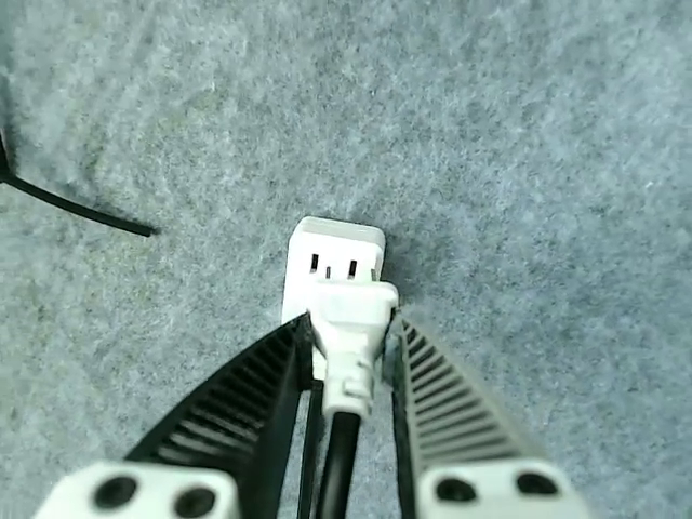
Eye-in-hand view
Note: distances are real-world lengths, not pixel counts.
What's the spatial distance between the point at (x=324, y=135) and the point at (x=678, y=371)?
14.8 centimeters.

What's the spatial distance between the white two-prong plug at (x=353, y=314) and the white outlet socket at (x=334, y=243)?
2.7 centimeters.

What's the spatial distance between the point at (x=308, y=30) and the point at (x=604, y=56)?
8.9 centimeters.

What's the spatial distance between the point at (x=194, y=25) and the point at (x=147, y=427)?
15.3 centimeters.

Depth reading at the point at (x=324, y=135)?
16.0 centimeters.

Seen from the camera, which is farther off, the point at (x=678, y=371) or the white outlet socket at (x=334, y=243)?
The point at (x=678, y=371).

I want the one farther from the camera, the point at (x=194, y=25) or the point at (x=147, y=427).
The point at (x=147, y=427).

What depth would a depth sensor at the camera report for the white two-prong plug at (x=353, y=314)?
12.9 centimeters.

